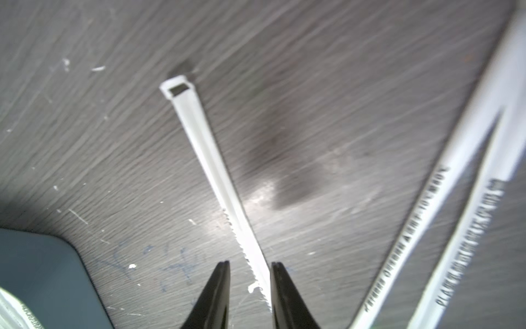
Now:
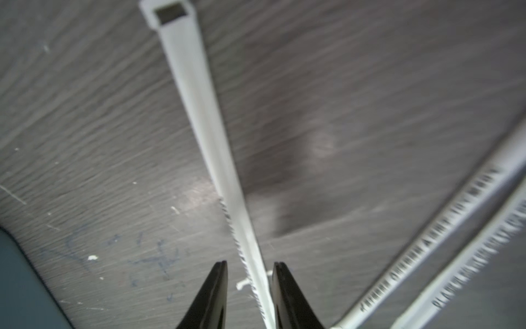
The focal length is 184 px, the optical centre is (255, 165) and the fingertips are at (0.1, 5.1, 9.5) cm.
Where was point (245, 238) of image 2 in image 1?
[249, 243]
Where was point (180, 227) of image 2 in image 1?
[197, 236]
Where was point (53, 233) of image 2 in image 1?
[105, 246]
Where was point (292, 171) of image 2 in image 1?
[278, 183]
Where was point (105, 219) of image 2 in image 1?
[141, 233]
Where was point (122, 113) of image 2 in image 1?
[152, 152]
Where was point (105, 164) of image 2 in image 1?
[141, 189]
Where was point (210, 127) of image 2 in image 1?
[211, 156]
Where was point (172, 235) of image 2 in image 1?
[191, 243]
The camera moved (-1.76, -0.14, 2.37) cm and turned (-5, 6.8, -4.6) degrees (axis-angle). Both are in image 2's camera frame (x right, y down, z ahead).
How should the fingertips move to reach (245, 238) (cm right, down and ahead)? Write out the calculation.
In image 1: (249, 243)
Lens distortion: small
With the camera's turn undone = (249, 243) rotated by (5, -6.8, 4.6) degrees = (222, 224)
Parallax in x = 222 - 245 = -23 px
Pixels from centre = 222 - 255 = -33 px
Depth = (focal length × move right - pixels from centre × move ahead) / parallax = (184 × (-1.76) - (-33) × 2.37) / (-23) = (-323.84 - (-78.21)) / (-23) = -245.63 / (-23) = 10.7 cm
Right of the camera ≈ -0.6 cm
Down from the camera ≈ 4.0 cm
From the fingertips = (right, down, depth) - fingertips = (-0.6, 4.0, 10.7) - (0.1, 5.1, 9.5) = (-0.7, -1.1, 1.2) cm
Between the fingers? no
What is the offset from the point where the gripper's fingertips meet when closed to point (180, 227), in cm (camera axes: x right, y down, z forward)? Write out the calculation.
In image 1: (197, 236)
Lens distortion: small, but non-square pixels can throw off triangulation
Depth ≈ 10.7 cm
Right of the camera ≈ -4.3 cm
Down from the camera ≈ 3.3 cm
From the fingertips = (right, down, depth) - fingertips = (-4.3, 3.3, 10.7) - (0.1, 5.1, 9.5) = (-4.4, -1.8, 1.2) cm
Between the fingers? no
